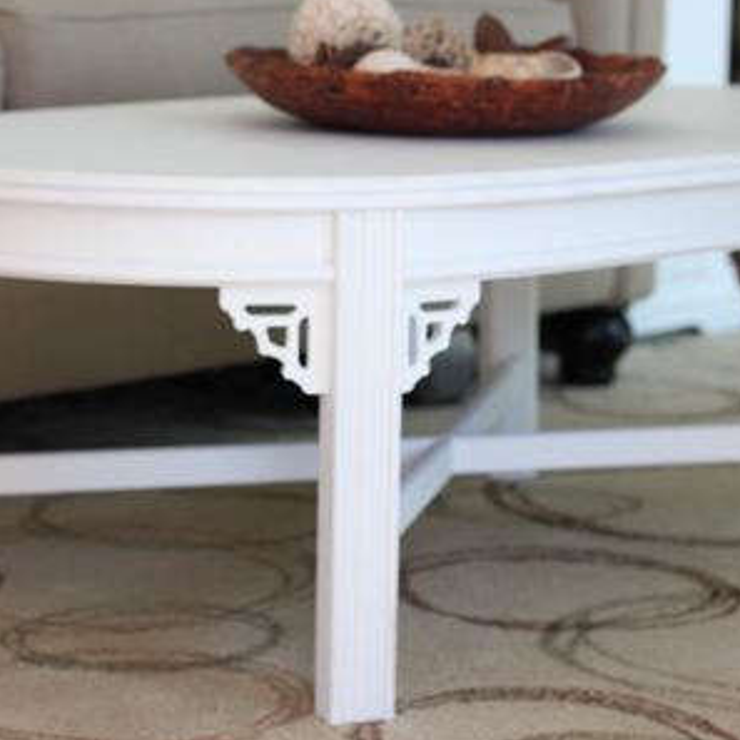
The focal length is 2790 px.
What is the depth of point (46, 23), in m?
2.999
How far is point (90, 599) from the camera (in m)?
2.601
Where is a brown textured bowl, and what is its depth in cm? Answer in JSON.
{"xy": [444, 98], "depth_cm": 240.4}
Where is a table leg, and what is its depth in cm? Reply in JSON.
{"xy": [362, 472], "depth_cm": 225.1}
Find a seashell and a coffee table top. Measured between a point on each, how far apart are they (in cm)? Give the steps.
Seashell: pixel (526, 66), depth ≈ 251.4 cm
Coffee table top: pixel (387, 168), depth ≈ 225.7 cm
Offset across the image ≈ 16.5 cm
Depth offset = 251.4 - 225.7 = 25.7 cm
Total distance = √(offset across the image² + depth offset²) = √(16.5² + 25.7²) = 30.5 cm
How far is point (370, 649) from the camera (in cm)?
228.7
